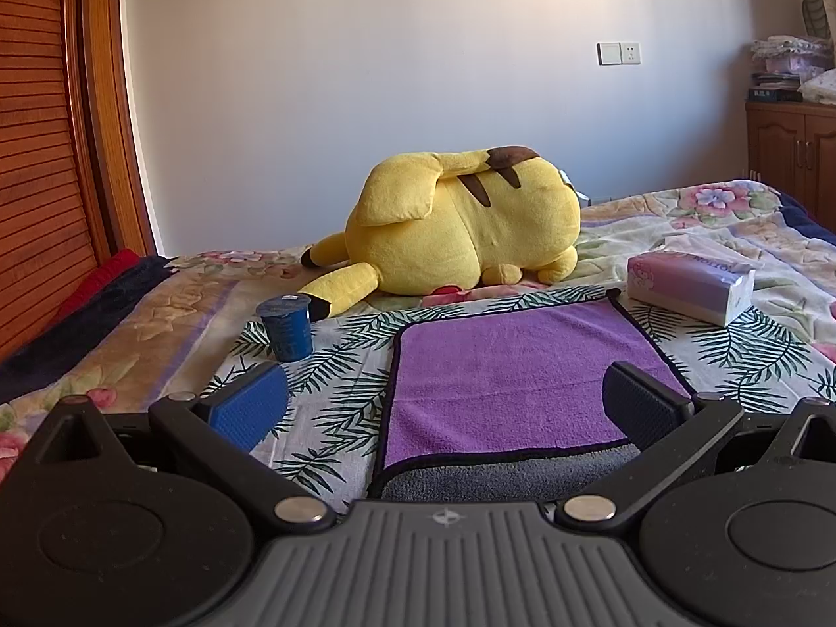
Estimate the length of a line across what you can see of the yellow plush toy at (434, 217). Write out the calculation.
Actual size: about 21.0 cm
Edge pixels: (425, 152), (445, 285)
Size in pixels = sqrt((445 - 425)^2 + (285 - 152)^2) = 134 px
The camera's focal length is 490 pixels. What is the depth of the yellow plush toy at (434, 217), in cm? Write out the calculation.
Distance = focal length * actual size / size in pixels = 490 * 21.0 / 134 = 76.8 cm
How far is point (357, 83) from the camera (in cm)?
163.0
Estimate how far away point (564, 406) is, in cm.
40.8
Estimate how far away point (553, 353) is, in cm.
49.9
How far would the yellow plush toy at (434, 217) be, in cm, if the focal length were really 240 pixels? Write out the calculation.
Distance = focal length * actual size / size in pixels = 240 * 21.0 / 134 = 37.6 cm
